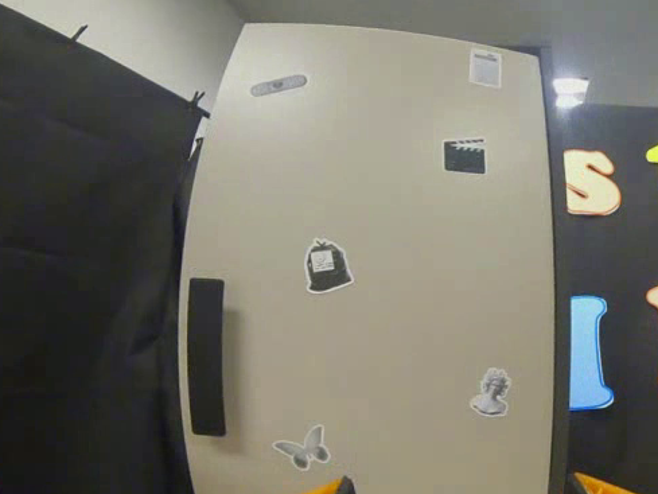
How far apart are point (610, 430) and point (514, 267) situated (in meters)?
0.680

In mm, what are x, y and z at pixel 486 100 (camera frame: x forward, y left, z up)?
(429, -163, 190)

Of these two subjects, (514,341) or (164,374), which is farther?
(164,374)

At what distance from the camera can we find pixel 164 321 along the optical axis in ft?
3.228

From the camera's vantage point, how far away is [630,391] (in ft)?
2.344

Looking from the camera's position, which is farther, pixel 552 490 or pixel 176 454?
pixel 176 454

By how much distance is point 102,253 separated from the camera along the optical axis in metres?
1.033

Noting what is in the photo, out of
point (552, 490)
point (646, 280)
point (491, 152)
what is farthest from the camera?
point (646, 280)

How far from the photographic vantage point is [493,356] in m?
0.359

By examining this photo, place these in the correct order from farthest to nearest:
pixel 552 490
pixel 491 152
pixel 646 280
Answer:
1. pixel 646 280
2. pixel 491 152
3. pixel 552 490

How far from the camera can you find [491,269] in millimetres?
382

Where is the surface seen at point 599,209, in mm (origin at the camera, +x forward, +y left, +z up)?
(930, -675, 126)

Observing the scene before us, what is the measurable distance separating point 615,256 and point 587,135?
451 mm

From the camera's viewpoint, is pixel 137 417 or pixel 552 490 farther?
pixel 137 417

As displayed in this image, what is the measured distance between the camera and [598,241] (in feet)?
2.932

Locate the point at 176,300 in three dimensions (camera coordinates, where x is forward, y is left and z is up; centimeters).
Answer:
(100.7, 38.2, -13.6)

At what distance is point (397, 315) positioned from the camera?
377 mm

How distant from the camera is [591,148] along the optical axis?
3.350 feet

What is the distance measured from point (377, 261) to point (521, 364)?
173mm

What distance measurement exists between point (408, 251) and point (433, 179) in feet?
0.284

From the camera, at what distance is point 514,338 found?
361 mm

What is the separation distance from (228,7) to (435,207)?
7.632ft

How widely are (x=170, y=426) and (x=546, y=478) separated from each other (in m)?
0.832
